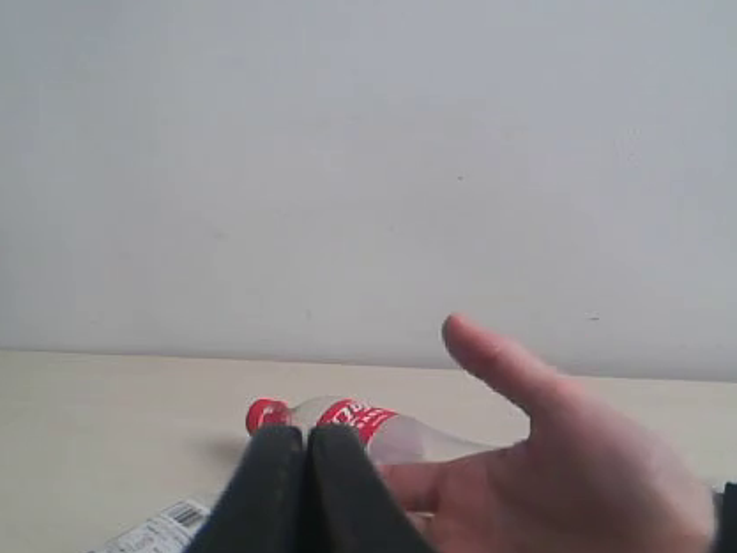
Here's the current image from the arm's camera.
Of the surface at (550, 278) and the surface at (642, 16), the one in front from the camera's view is the surface at (642, 16).
Of the surface at (545, 490) and the surface at (244, 246), the one in front from the camera's view is the surface at (545, 490).
The estimated distance from the surface at (382, 242) to the surface at (182, 96) is 0.220 meters.
The picture puts the surface at (23, 73) at a depth of 0.805 meters.
As far as I can tell, the surface at (382, 242) is 0.750 meters from the camera.
